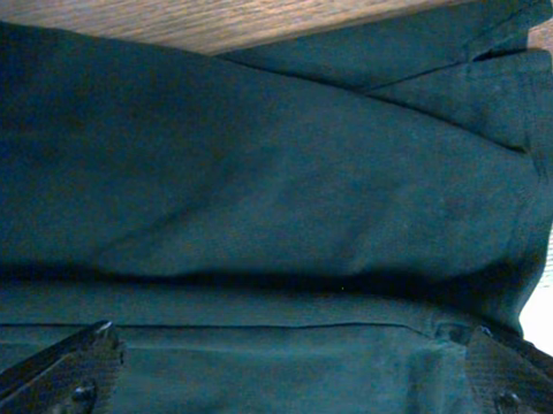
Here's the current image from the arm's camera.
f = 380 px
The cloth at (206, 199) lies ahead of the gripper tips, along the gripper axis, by 4.8 inches.
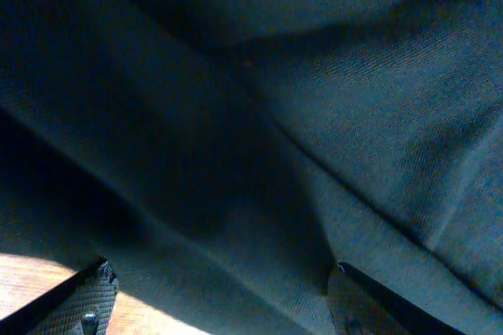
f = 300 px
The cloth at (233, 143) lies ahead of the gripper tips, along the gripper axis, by 0.9 inches.
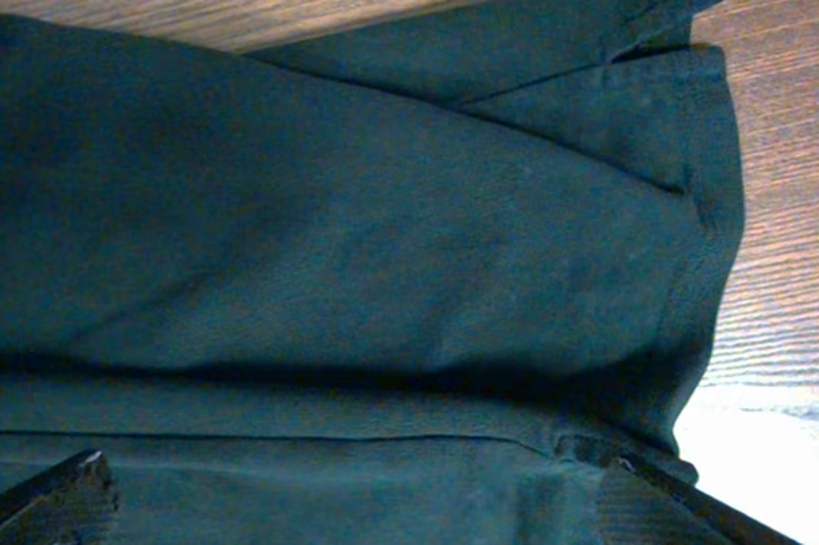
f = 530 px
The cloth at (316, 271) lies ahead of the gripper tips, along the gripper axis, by 4.7 inches.
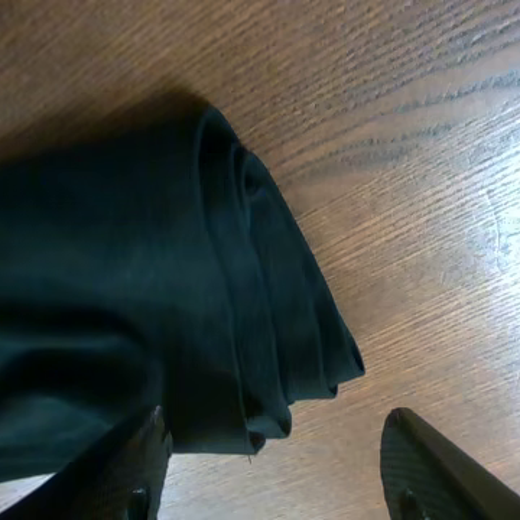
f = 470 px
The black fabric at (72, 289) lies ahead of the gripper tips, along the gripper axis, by 3.3 inches.
